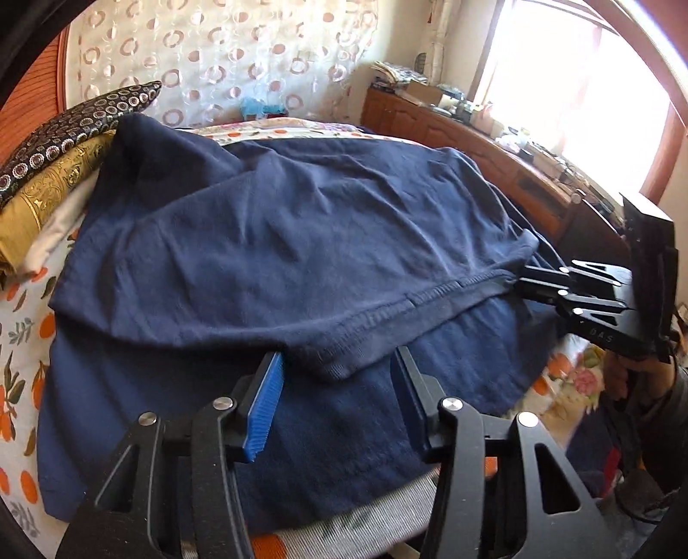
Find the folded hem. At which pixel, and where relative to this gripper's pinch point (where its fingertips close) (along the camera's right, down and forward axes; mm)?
(387, 318), offset (27, -19, 10)

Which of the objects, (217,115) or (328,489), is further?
(217,115)

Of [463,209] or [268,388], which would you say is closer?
[268,388]

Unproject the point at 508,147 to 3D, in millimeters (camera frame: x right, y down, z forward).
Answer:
(957, -797, 1099)

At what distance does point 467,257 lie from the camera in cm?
20.4

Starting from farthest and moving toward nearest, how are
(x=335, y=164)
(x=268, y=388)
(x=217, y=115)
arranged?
1. (x=217, y=115)
2. (x=335, y=164)
3. (x=268, y=388)

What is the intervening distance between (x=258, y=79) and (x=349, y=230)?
6.453ft

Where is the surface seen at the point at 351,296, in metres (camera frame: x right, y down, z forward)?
(0.008, 0.004, 0.149)

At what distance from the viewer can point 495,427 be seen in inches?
2.47

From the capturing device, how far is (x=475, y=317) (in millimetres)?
164

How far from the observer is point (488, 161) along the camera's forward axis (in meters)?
1.159

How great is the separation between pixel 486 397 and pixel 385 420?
0.066 metres

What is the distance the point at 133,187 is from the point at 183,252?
120 mm

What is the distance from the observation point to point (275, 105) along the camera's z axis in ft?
5.075

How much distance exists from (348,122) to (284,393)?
7.515 ft

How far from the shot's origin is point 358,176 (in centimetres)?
23.8

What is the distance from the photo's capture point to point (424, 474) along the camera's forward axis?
0.306ft

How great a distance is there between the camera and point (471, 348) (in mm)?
149
